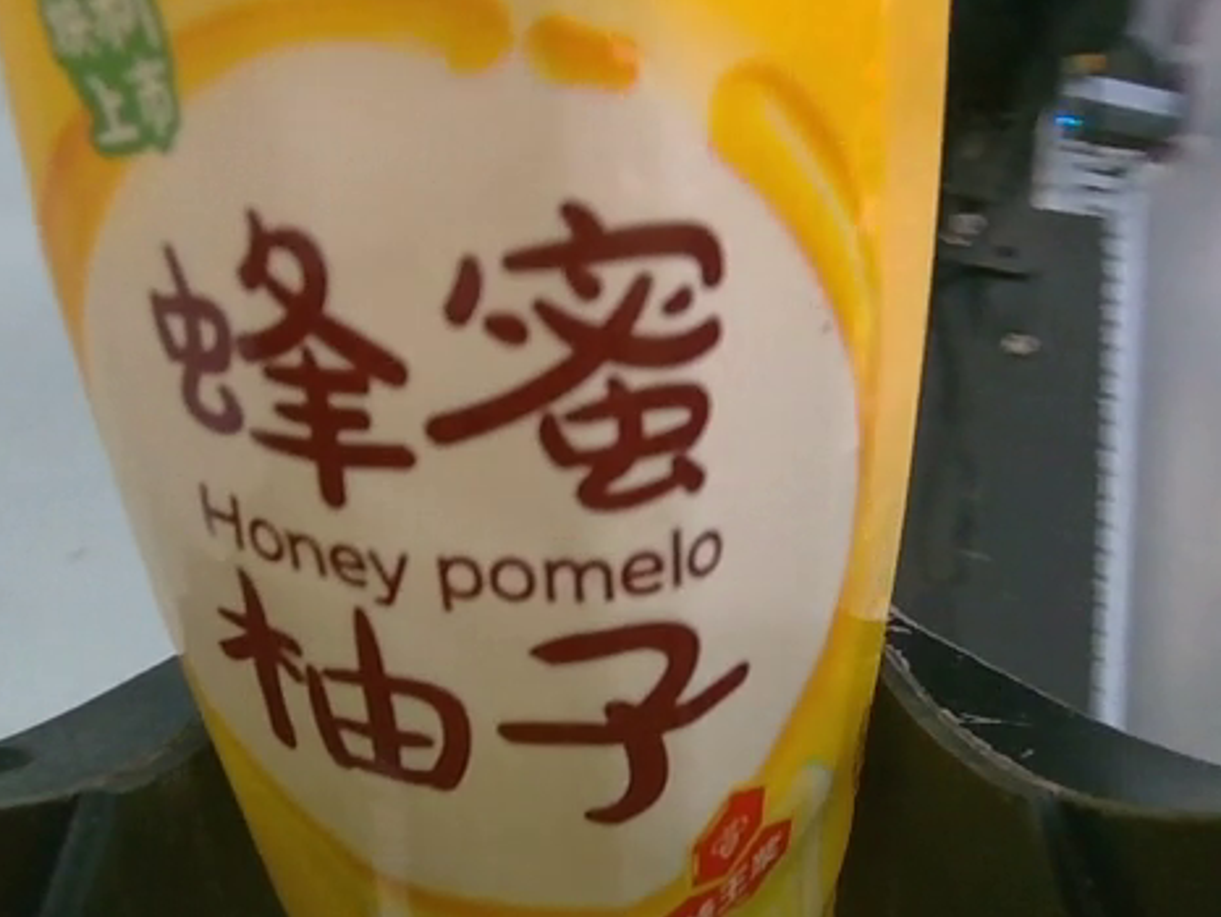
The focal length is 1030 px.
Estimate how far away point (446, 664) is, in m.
0.06
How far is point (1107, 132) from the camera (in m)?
0.47
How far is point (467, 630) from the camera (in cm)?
6.3
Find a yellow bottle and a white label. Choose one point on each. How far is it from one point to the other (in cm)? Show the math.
Yellow bottle: pixel (480, 148), depth ~ 5.2 cm
White label: pixel (514, 624), depth ~ 6.3 cm
Offset in the image plane ~ 2.6 cm
Depth offset = 6.3 - 5.2 = 1.1 cm
Total distance = sqrt(offset in the image plane**2 + depth offset**2) = sqrt(2.6**2 + 1.1**2) = 2.8 cm
